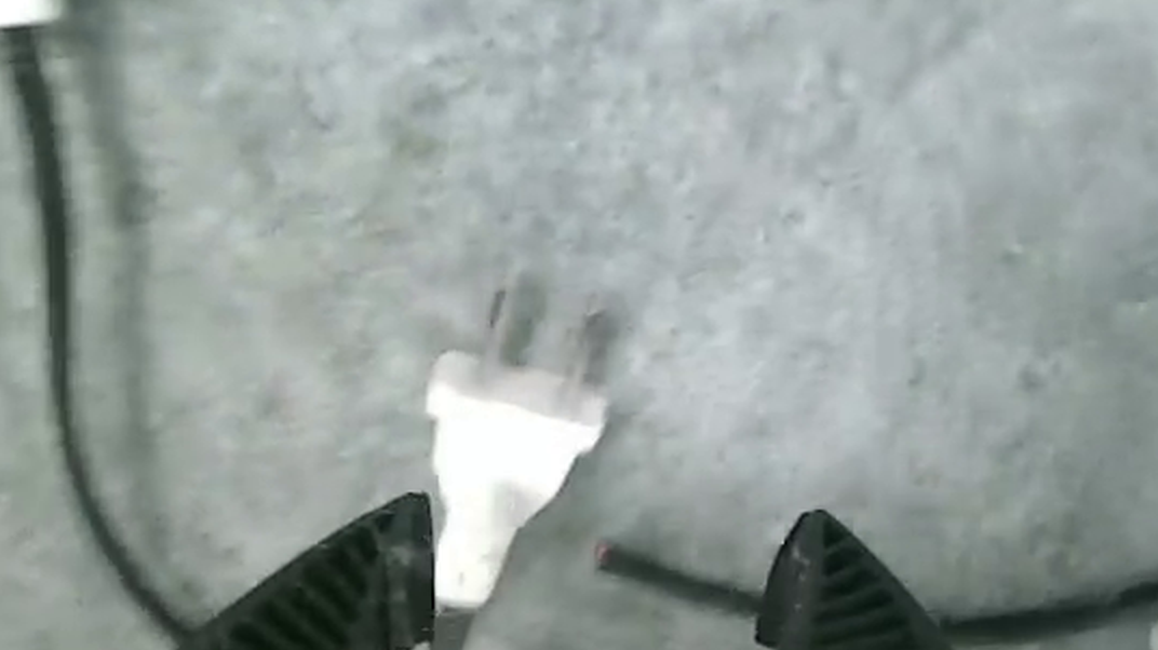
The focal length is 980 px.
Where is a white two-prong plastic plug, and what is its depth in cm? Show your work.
Location: (513, 430)
Edge pixels: (433, 451), (595, 444)
Size in the image = √((595 - 433)² + (451 - 444)²) = 162 px
Real size ≈ 2.6 cm
Distance = focal length · real size / size in the image = 980 · 2.6 / 162 = 15.7 cm
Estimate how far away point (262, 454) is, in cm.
15.8
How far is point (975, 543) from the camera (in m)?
0.162
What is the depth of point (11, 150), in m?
0.135
